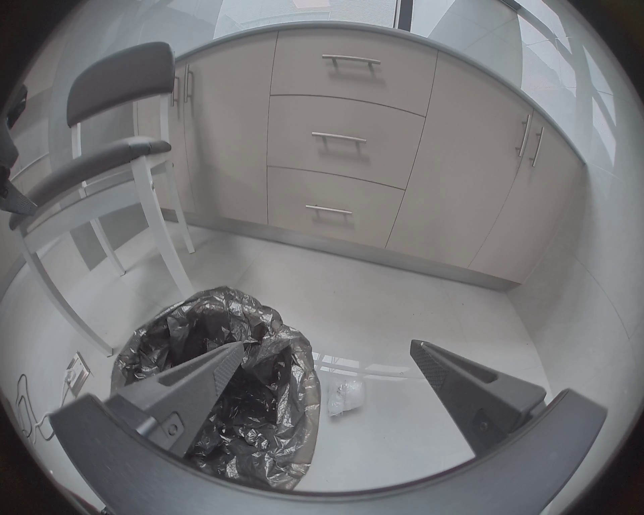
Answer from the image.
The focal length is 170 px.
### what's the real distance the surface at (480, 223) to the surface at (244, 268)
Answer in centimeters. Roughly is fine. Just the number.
88

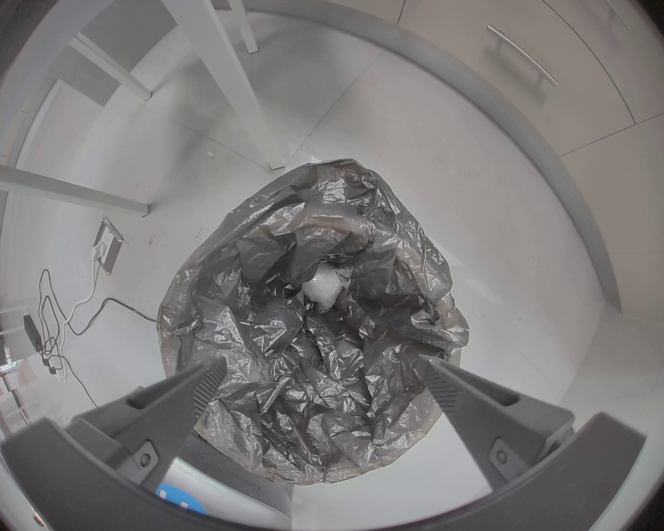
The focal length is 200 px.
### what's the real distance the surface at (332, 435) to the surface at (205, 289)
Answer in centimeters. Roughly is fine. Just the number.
17

